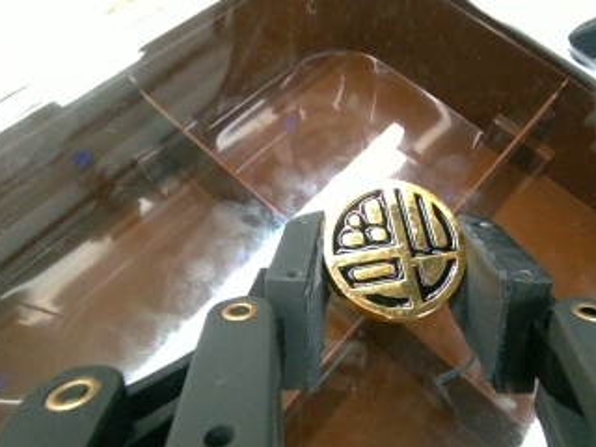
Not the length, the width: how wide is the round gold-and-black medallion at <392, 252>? Just about 3.1 cm.
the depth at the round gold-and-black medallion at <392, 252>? It's about 8.5 cm away.
